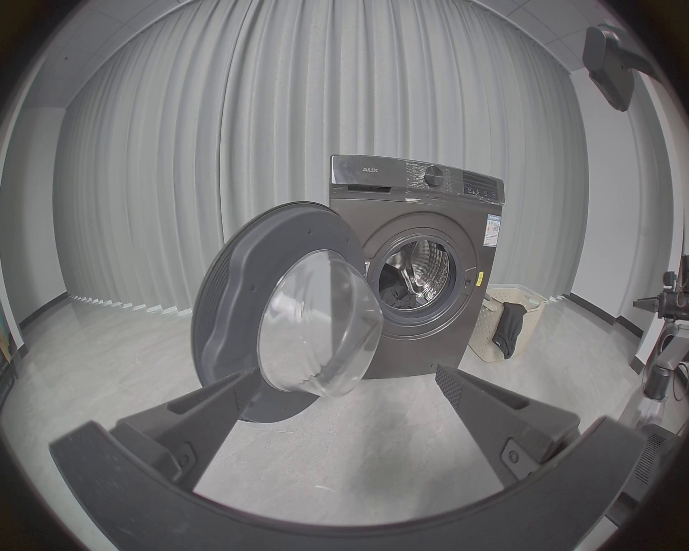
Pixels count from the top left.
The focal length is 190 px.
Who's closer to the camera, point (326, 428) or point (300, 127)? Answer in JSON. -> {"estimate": "point (326, 428)"}
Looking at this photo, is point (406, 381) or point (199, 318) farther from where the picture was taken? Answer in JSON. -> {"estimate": "point (406, 381)"}
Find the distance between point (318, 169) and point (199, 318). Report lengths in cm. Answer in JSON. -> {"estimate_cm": 96.3}
